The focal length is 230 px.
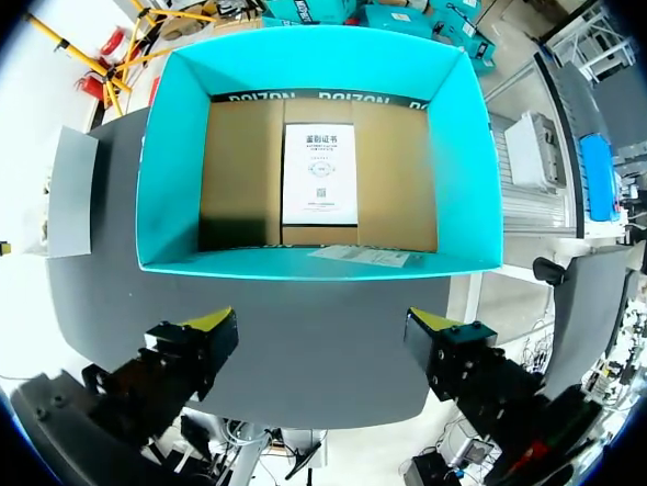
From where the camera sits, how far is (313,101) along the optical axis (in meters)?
0.330

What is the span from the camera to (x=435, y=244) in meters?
0.347

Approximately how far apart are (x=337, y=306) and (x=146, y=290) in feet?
1.215

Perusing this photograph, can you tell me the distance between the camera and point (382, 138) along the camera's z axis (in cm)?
33.6

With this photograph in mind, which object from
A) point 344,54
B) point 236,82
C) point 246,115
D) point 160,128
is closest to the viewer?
point 160,128

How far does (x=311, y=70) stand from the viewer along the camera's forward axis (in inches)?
10.22

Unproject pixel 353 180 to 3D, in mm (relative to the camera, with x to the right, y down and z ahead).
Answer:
(46, -95, 342)

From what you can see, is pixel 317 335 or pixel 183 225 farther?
pixel 317 335

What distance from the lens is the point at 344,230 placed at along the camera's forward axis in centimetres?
34.7

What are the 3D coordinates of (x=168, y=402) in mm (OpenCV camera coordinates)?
(-48, 51, 47)

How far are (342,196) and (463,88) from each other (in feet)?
0.803

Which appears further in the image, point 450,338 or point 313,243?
point 313,243

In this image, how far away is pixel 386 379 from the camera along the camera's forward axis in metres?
0.368

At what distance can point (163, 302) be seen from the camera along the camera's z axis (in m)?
0.352

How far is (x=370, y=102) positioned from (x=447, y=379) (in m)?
0.389

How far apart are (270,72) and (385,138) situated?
0.208 meters

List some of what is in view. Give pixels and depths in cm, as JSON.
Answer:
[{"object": "paper card", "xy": [319, 173], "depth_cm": 34.1}]

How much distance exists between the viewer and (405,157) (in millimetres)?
338
